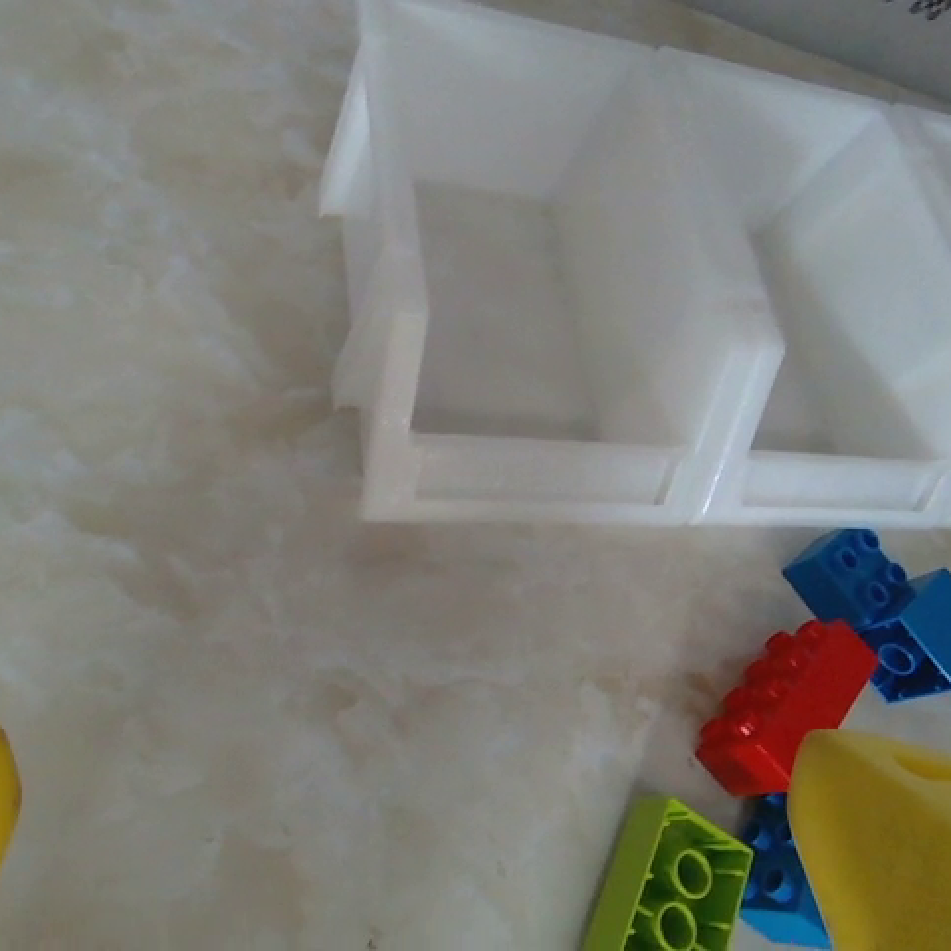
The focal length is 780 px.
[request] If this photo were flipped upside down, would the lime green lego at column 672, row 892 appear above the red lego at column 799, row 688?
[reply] yes
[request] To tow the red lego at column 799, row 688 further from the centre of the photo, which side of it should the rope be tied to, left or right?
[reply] right
